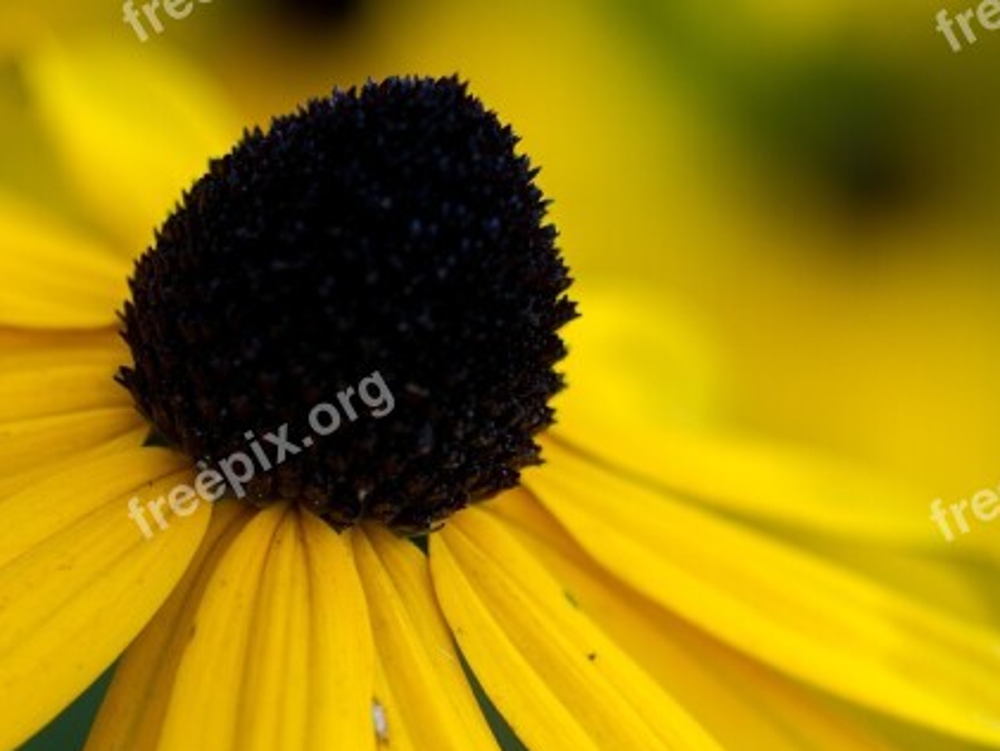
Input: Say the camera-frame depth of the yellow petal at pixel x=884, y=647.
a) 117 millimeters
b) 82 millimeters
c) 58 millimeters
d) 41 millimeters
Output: a
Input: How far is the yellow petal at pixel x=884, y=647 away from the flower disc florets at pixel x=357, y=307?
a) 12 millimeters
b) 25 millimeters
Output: b
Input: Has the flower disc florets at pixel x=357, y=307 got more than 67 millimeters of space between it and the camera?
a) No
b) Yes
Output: b
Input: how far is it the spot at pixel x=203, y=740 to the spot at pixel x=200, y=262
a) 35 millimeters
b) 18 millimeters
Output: b
